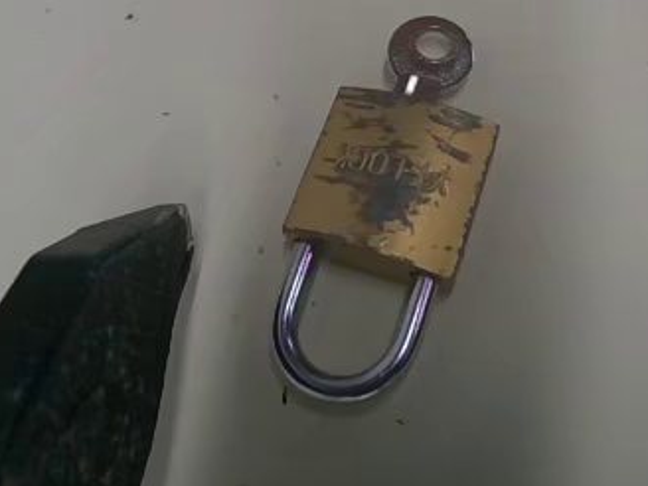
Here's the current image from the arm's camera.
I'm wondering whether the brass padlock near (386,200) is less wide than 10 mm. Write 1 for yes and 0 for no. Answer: 0
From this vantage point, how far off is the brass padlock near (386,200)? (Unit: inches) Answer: 3.9
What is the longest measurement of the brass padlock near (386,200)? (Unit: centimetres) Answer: 5.7
